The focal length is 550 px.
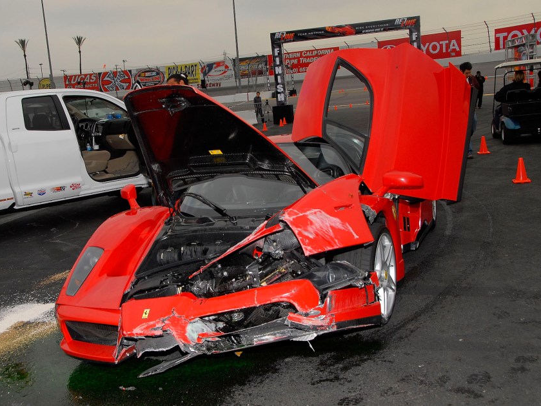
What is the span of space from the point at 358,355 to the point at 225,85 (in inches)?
1693

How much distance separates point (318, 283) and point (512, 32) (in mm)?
39997

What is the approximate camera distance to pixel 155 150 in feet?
15.2

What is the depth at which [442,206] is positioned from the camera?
762 cm

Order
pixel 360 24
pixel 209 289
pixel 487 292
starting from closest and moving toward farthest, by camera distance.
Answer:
pixel 209 289
pixel 487 292
pixel 360 24

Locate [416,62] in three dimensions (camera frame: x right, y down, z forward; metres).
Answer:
(1.35, -1.30, 5.10)

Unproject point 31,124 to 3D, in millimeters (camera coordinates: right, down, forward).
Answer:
(-3331, -1087, 7714)

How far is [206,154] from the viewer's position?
4.59 metres

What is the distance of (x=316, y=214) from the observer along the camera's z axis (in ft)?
11.5

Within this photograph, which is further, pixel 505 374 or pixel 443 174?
pixel 443 174

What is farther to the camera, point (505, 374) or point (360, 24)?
point (360, 24)

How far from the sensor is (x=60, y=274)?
6.16 m

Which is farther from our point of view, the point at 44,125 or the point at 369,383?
the point at 44,125

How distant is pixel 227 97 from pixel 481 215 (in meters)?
28.1

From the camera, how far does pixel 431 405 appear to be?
3.04m

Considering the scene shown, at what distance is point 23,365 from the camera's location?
4.10m

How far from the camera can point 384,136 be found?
4.85 meters

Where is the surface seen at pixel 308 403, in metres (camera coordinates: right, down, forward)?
(0.22, 1.17, 3.21)

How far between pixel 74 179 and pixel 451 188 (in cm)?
526

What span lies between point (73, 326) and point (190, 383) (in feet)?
2.82

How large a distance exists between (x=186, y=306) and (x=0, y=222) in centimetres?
700

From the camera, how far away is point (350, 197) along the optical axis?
147 inches

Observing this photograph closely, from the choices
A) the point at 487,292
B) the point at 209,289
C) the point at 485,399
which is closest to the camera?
the point at 485,399
